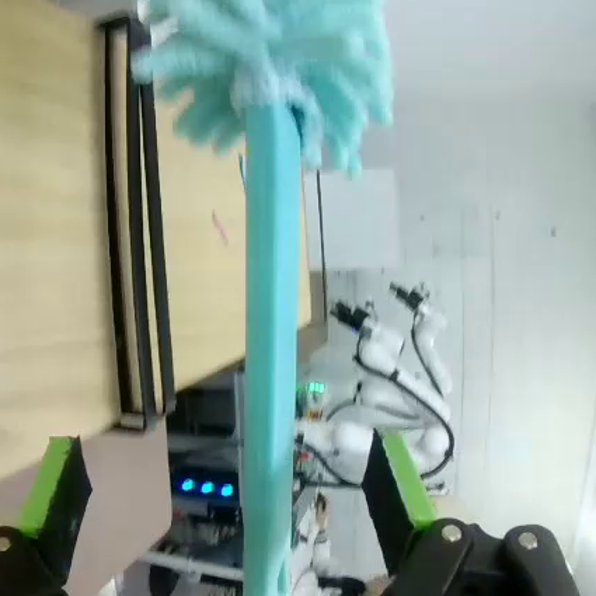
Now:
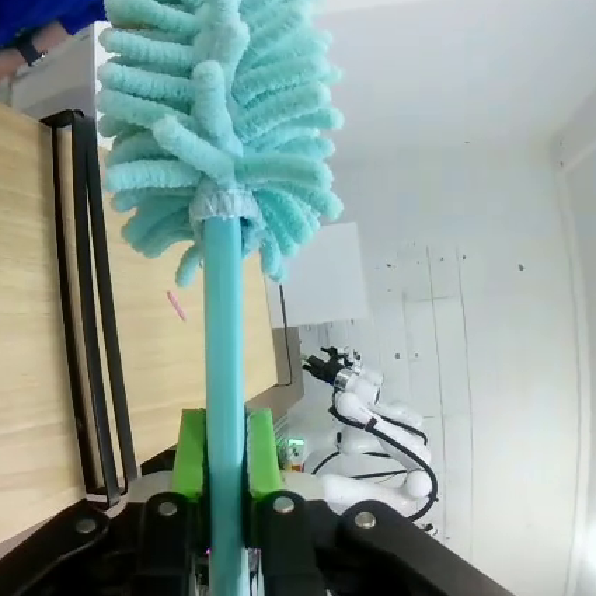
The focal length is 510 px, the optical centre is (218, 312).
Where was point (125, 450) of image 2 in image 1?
[165, 372]
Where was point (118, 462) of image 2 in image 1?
[157, 384]
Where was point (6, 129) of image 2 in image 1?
[58, 31]
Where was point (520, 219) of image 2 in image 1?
[557, 184]
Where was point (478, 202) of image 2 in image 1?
[516, 163]
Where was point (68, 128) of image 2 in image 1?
[123, 36]
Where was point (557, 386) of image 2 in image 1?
[579, 356]
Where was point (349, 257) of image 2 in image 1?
[384, 205]
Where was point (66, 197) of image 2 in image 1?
[118, 104]
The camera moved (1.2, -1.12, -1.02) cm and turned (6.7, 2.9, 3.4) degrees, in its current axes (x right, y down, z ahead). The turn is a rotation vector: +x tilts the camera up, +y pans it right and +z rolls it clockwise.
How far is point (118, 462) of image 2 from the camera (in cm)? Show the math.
Match in image 1: (157, 384)
Lens distortion: too large to triangulate
Estimated depth ≈ 24.8 cm
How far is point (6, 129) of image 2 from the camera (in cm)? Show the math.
Match in image 1: (58, 31)
Lens distortion: too large to triangulate
Estimated depth ≈ 21.6 cm
